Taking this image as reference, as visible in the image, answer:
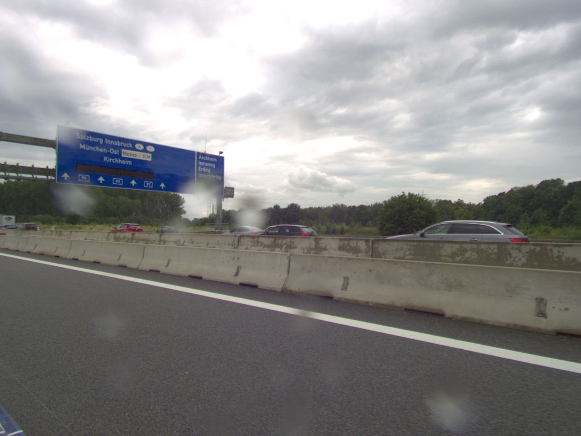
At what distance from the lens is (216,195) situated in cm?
5136

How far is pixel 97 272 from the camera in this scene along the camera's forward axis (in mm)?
10972

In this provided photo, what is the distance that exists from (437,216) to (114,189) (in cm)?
4386

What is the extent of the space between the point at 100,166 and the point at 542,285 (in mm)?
42208

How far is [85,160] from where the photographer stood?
124 ft

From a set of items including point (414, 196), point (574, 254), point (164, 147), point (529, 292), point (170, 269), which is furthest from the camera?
point (414, 196)

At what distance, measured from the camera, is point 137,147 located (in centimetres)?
4235

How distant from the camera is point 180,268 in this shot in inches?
398

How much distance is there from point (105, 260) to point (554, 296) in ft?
42.3

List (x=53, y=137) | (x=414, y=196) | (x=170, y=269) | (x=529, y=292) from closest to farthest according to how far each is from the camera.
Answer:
(x=529, y=292)
(x=170, y=269)
(x=53, y=137)
(x=414, y=196)

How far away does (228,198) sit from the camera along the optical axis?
53654 mm

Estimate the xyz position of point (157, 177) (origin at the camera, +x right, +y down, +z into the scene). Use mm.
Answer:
(-16173, -4790, 44323)

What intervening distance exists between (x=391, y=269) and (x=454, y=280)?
1.03 metres

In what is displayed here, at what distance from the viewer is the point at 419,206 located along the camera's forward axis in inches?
2234

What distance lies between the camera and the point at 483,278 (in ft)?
18.0

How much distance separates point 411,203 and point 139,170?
38287 millimetres

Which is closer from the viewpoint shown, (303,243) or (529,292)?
(529,292)

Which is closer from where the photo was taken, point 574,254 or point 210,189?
point 574,254

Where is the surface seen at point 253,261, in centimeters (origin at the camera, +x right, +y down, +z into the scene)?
(-86, 97, 845)

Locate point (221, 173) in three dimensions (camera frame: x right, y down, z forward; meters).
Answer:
(-9.84, -6.07, 52.08)

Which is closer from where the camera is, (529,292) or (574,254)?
(529,292)

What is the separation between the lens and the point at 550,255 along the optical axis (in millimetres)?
8609

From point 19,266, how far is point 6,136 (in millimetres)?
28741
